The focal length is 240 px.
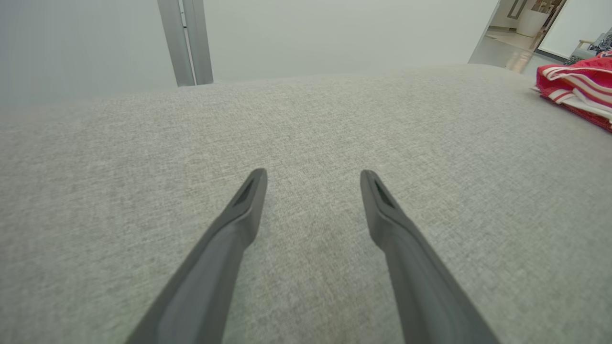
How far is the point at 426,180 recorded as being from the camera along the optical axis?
5.54 inches

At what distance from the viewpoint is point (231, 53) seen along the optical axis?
0.51 metres

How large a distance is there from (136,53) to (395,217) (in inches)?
21.27

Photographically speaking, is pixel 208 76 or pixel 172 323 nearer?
pixel 172 323

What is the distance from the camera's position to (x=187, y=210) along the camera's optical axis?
107mm

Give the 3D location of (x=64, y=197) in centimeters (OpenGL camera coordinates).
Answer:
(-11.3, -1.5, -10.5)

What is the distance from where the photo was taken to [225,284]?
66 millimetres

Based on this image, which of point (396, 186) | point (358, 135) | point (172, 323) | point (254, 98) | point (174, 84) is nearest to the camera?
point (172, 323)

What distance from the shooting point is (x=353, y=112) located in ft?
0.65

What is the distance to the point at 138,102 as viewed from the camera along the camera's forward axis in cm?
18.4

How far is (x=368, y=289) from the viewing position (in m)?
0.09

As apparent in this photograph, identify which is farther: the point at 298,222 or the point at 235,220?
the point at 298,222

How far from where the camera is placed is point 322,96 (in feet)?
0.73

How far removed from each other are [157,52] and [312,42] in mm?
342

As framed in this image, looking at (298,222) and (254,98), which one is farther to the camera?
(254,98)

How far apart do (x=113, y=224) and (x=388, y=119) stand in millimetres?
193

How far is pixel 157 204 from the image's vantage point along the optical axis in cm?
10.8

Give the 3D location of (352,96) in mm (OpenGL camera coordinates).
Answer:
(46, 68, -230)

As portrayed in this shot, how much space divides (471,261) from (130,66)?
22.56 inches

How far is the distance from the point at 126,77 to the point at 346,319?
0.56m

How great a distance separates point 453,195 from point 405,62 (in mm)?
760

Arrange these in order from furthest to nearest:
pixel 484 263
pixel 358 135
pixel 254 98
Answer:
1. pixel 254 98
2. pixel 358 135
3. pixel 484 263

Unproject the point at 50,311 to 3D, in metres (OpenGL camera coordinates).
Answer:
(-0.085, -0.049, -0.071)
